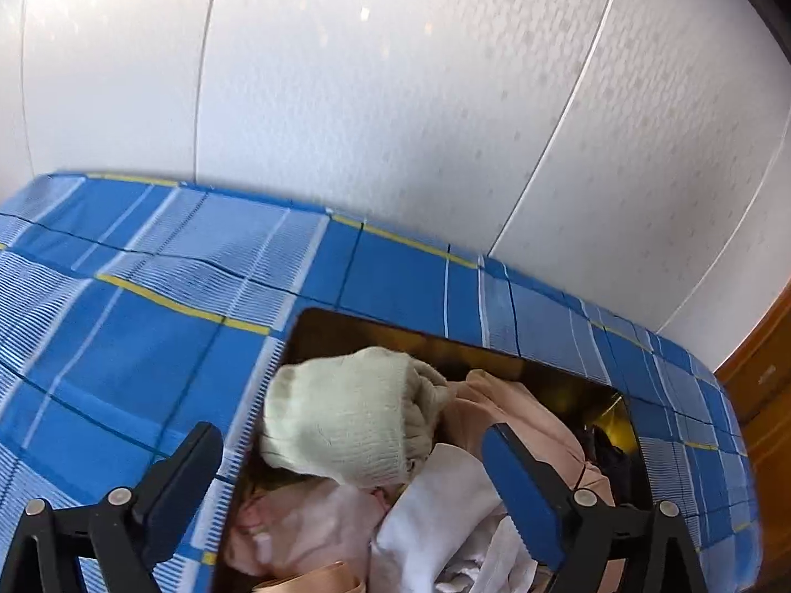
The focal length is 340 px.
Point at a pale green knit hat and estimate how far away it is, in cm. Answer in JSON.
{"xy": [349, 418], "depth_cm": 13.9}
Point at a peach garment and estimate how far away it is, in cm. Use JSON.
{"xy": [520, 412], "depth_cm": 19.1}
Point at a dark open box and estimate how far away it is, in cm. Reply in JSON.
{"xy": [332, 329], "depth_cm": 23.1}
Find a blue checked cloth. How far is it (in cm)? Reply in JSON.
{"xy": [78, 302], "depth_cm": 22.1}
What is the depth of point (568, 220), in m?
0.36
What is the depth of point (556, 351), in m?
0.32
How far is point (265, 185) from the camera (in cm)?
39.7
